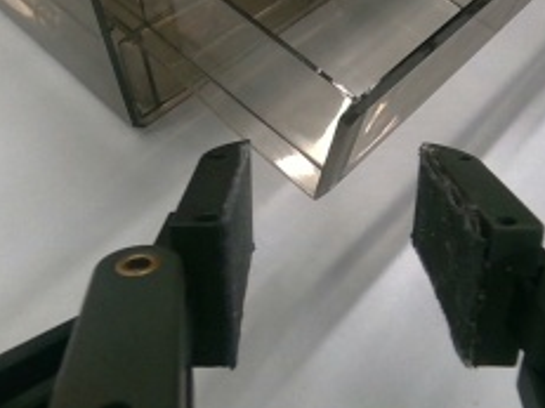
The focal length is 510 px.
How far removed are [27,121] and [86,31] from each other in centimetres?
4.4

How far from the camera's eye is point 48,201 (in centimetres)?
14.9

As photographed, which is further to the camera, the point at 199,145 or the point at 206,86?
the point at 199,145

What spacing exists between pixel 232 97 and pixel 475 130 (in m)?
0.093

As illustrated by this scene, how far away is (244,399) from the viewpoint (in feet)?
0.403

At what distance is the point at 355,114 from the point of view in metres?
0.085

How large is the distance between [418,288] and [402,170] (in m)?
0.039

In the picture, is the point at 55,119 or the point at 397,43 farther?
the point at 397,43

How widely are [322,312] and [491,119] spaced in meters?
0.091

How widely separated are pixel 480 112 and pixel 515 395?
3.64 inches

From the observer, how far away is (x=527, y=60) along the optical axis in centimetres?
18.5

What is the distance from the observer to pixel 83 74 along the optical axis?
0.163m

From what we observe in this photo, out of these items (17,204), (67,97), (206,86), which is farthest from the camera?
(67,97)

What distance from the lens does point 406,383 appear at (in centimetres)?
12.6

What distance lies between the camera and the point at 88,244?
142 mm

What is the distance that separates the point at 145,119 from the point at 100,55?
0.026 metres

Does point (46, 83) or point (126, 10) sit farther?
point (46, 83)

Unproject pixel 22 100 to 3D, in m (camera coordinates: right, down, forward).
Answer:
(-0.080, -0.033, 0.168)

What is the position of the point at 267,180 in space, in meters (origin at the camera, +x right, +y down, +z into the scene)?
(-0.001, -0.007, 0.155)

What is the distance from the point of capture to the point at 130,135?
162 mm

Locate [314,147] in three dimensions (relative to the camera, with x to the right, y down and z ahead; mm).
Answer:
(8, -11, 98)

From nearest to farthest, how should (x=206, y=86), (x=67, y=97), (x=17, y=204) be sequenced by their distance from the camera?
(x=206, y=86), (x=17, y=204), (x=67, y=97)

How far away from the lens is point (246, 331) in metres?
0.131
